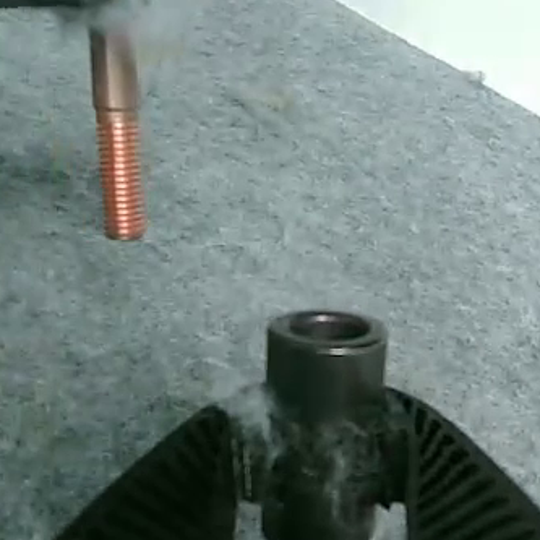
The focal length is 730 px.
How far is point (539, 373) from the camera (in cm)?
29.7
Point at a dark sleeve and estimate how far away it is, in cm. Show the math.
Location: (323, 420)
Opposite edges: (239, 446), (405, 422)
Apparent size = √((405 − 239)² + (446 − 422)²) = 168 px
True size ≈ 2.6 cm
Depth = focal length × true size / apparent size = 730 × 2.6 / 168 = 11.3 cm
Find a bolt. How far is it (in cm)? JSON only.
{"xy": [117, 138], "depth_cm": 16.3}
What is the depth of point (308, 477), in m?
0.11
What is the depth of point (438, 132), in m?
0.43
